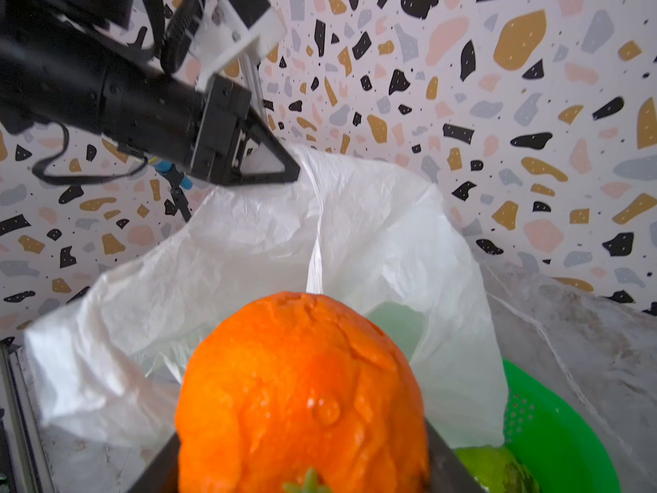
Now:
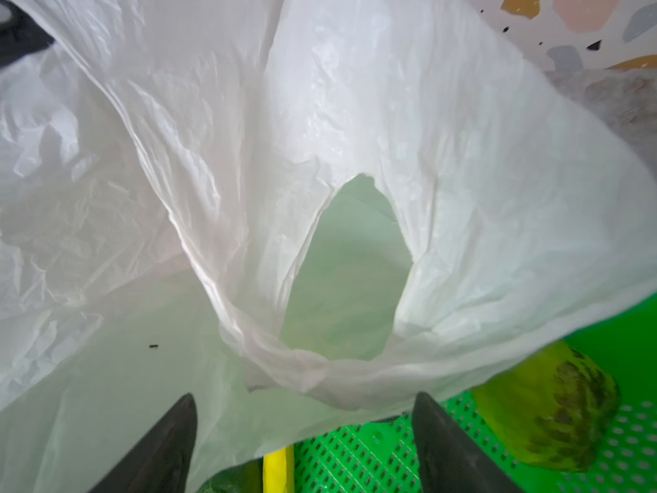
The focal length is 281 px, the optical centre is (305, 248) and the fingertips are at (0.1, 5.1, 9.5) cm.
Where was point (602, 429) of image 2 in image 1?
out of view
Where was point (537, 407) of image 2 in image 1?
[491, 488]
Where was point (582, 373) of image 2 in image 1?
[520, 472]
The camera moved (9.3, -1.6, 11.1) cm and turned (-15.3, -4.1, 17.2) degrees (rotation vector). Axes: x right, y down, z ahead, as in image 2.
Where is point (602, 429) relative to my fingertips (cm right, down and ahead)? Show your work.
Same point in image 1: out of view, so can't triangulate
Depth by eye ≈ 16.2 cm
Right of the camera ≈ 17.2 cm
Down from the camera ≈ 9.7 cm
Offset = (right, down, depth) − fingertips = (17.2, 9.7, 16.2) − (0.1, 5.1, 9.5) = (17.1, 4.6, 6.7) cm
Between the fingers? no
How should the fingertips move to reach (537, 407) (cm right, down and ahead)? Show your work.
Same point in image 1: (491, 488)
Lens distortion: small, but non-square pixels can throw off triangulation
Depth by eye ≈ 16.1 cm
Right of the camera ≈ 13.4 cm
Down from the camera ≈ 8.5 cm
Offset = (right, down, depth) − fingertips = (13.4, 8.5, 16.1) − (0.1, 5.1, 9.5) = (13.3, 3.4, 6.6) cm
Between the fingers? no
